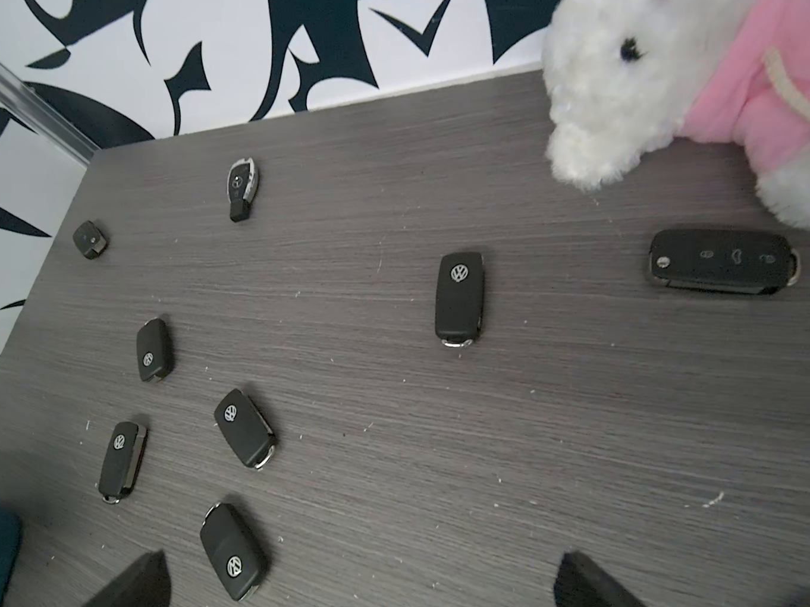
**For a straight-on approach to the white teddy bear at (801,71), what lateral and vertical repositioning does the gripper need first (cm)? Say it as you would aloud.**
Twenty-three centimetres to the right / eleven centimetres up

**If we only count the gripper's forward direction, how far is the white teddy bear at (801,71) from the fingertips (cm)? Say it as you would aloud.**
Nineteen centimetres

**teleop check: sideways distance from claw to the car key at (706,260) (cm)? Say it as you would aloud.**
Twenty centimetres to the right

**In the camera on the hand, the car key at (706,260) is how much up or down from the gripper center line (cm)? Say it as you would aloud.**
Two centimetres up

